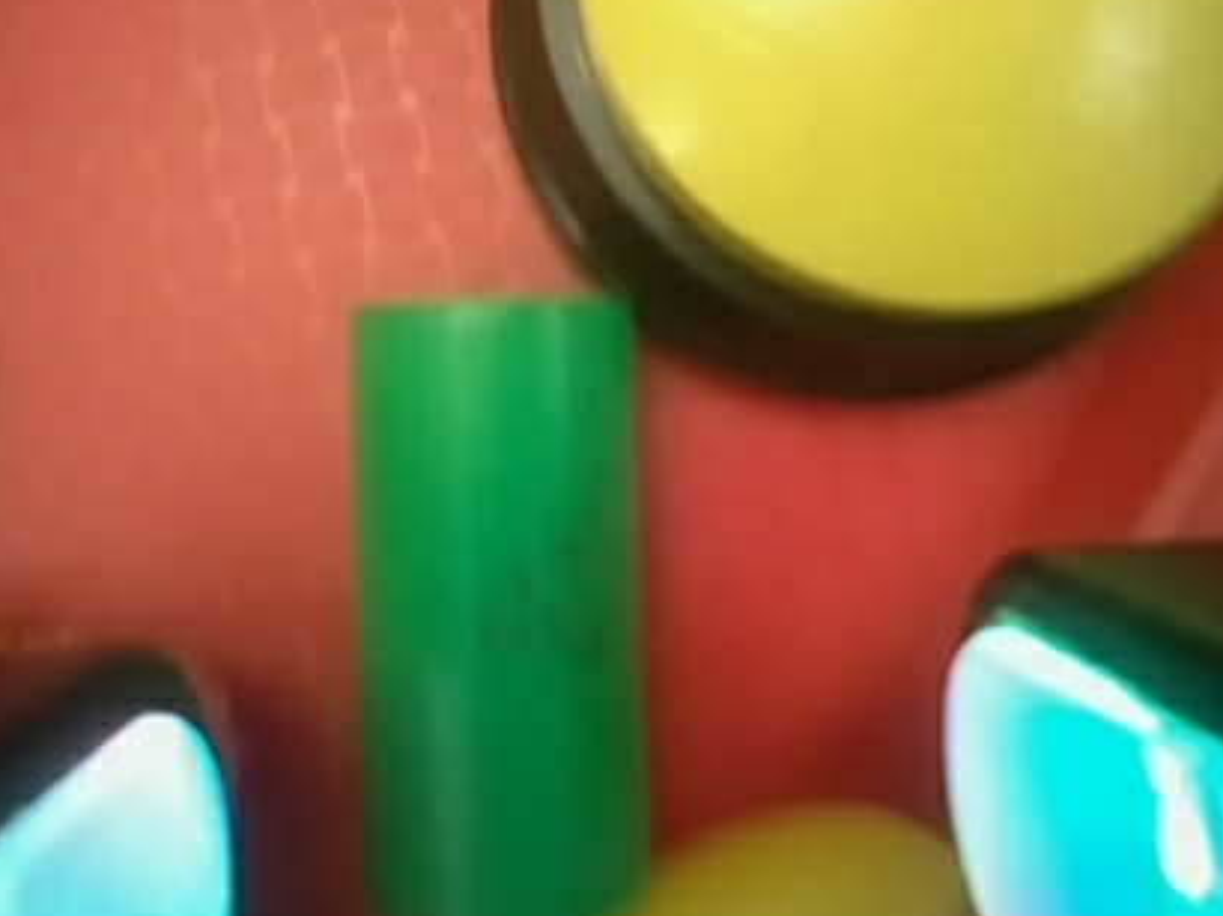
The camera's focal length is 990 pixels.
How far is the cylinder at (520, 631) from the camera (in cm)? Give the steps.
Physical size ≈ 2.7 cm
Endpoints: (360, 636), (640, 628)
Size in the image = √((640 - 360)² + (636 - 628)²) = 280 px
Distance from the camera = focal length · physical size / size in the image = 990 · 2.7 / 280 = 9.5 cm
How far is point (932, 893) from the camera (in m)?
0.09
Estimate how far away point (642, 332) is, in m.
0.12
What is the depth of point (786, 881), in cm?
9.4
